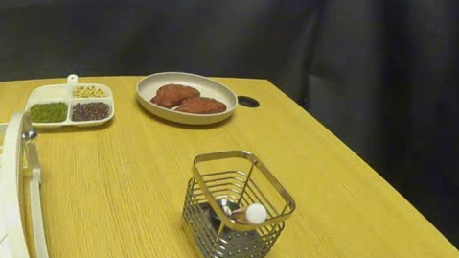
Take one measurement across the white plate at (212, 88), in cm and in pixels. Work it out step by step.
Real size ≈ 18.4 cm
Opposite edges: (136, 91), (235, 105)
Size in pixels = √((235 - 136)² + (105 - 91)²) = 100 px
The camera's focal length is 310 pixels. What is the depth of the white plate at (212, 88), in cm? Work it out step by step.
Depth = focal length · real size / size in pixels = 310 · 18.4 / 100 = 57.0 cm
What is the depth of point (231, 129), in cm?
51.5
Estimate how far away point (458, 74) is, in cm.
68.1
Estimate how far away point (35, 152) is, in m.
0.31
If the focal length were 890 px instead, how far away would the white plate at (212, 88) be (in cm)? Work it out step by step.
Depth = focal length · real size / size in pixels = 890 · 18.4 / 100 = 163.8 cm
